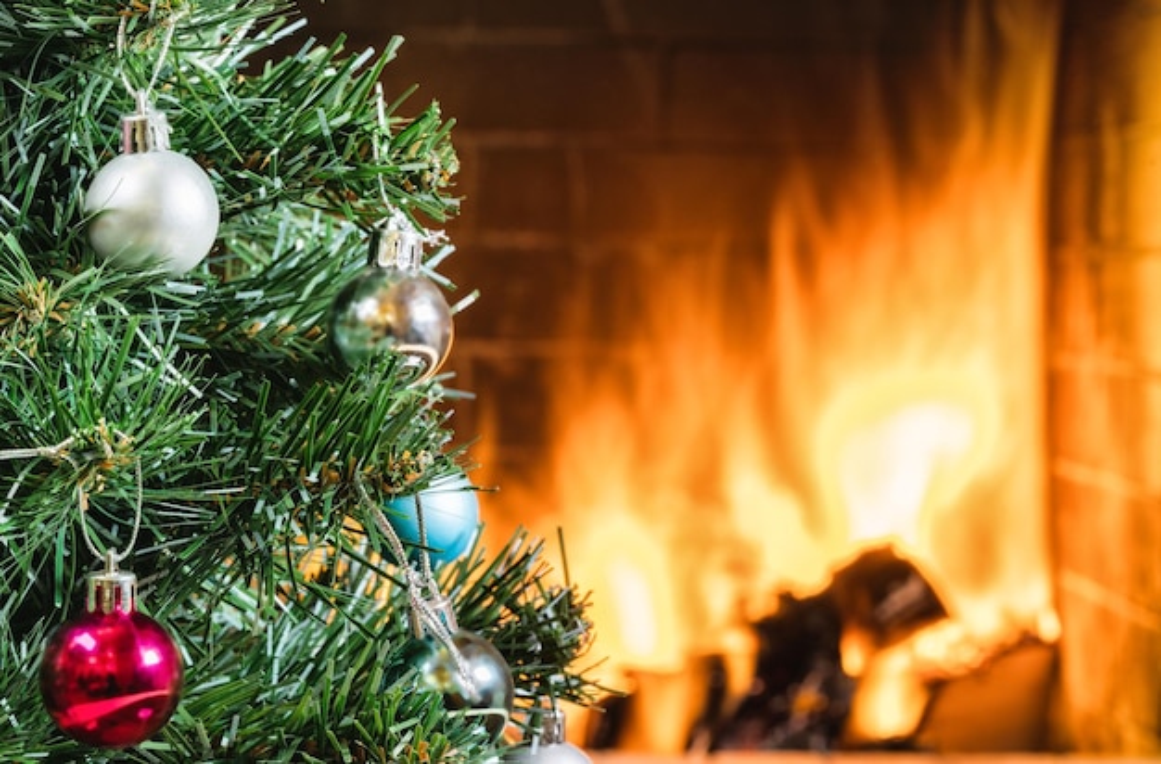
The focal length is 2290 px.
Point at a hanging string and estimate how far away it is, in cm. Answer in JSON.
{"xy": [420, 585], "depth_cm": 64.5}
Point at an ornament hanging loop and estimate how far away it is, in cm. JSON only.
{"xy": [134, 533], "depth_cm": 56.5}
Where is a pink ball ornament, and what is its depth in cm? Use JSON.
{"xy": [112, 670], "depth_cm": 56.4}
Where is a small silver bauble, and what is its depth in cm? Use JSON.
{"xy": [151, 203], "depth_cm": 59.8}
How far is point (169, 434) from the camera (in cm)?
57.7
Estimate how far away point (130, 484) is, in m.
0.59
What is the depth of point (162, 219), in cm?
60.0
